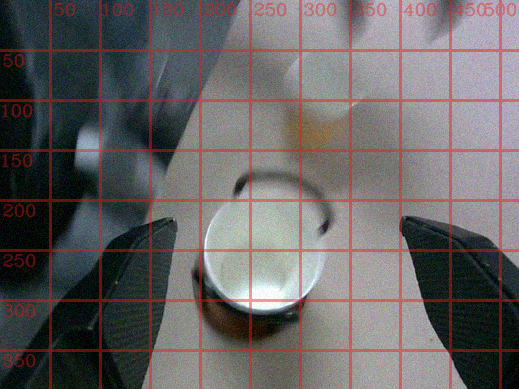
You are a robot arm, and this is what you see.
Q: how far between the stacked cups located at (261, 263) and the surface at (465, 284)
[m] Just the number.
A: 0.237
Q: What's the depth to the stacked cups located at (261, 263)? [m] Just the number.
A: 0.300
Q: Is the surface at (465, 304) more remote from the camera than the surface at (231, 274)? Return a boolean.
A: False
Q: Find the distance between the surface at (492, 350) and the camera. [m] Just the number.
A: 0.063
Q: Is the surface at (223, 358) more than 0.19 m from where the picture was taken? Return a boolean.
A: True
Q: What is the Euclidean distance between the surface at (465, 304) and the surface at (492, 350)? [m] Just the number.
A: 0.010
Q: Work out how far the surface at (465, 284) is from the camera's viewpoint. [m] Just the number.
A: 0.071
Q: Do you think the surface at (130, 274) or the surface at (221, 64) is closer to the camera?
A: surface at (130, 274)
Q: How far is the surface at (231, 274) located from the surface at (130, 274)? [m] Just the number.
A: 0.232
